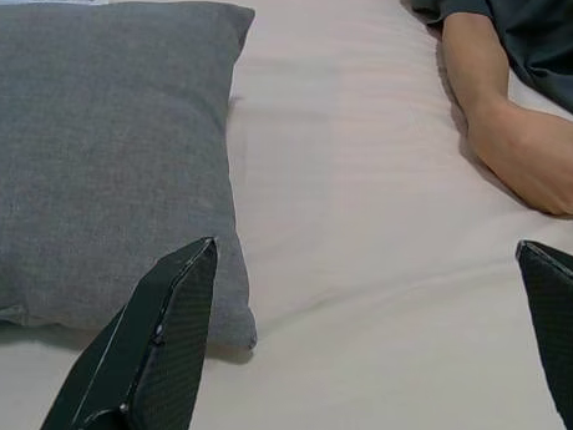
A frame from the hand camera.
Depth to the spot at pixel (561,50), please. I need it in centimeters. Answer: Roughly 55.1 cm.
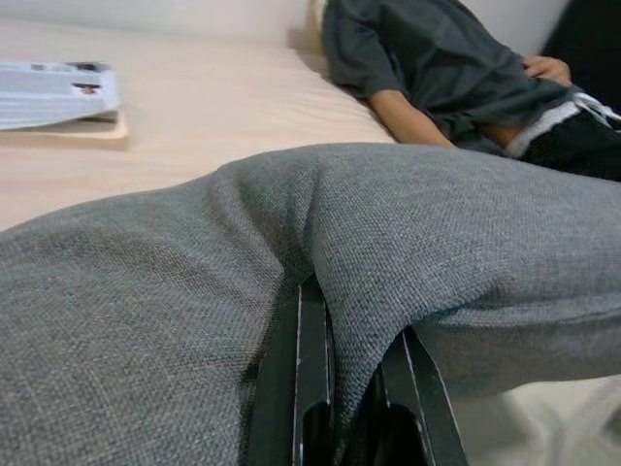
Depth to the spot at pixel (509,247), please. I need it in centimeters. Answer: Roughly 9.2 cm.
